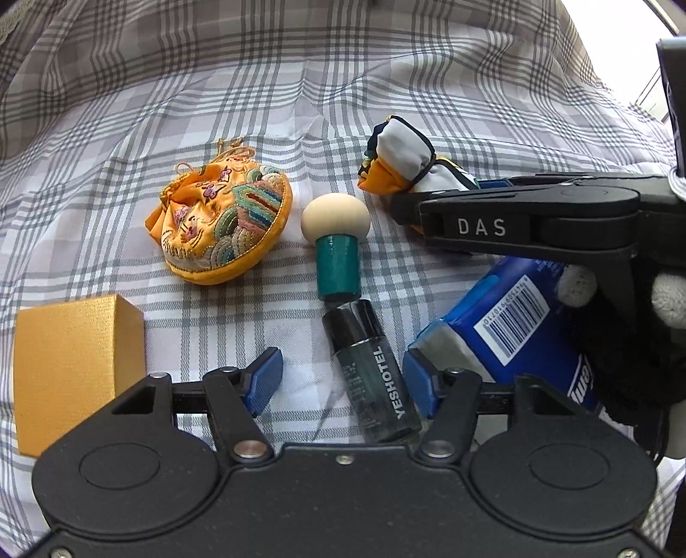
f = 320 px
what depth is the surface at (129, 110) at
about 0.245 metres
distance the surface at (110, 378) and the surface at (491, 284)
about 0.177 metres
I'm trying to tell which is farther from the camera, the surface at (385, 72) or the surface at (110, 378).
the surface at (385, 72)
